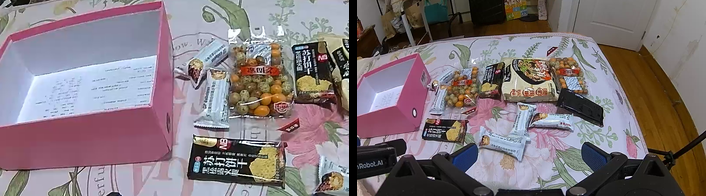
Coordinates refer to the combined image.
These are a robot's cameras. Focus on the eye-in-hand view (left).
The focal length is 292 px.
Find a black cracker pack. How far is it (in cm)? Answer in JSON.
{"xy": [237, 162], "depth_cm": 35.0}
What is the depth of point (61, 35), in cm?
42.0
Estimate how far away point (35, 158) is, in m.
0.348
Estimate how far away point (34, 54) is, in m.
0.442
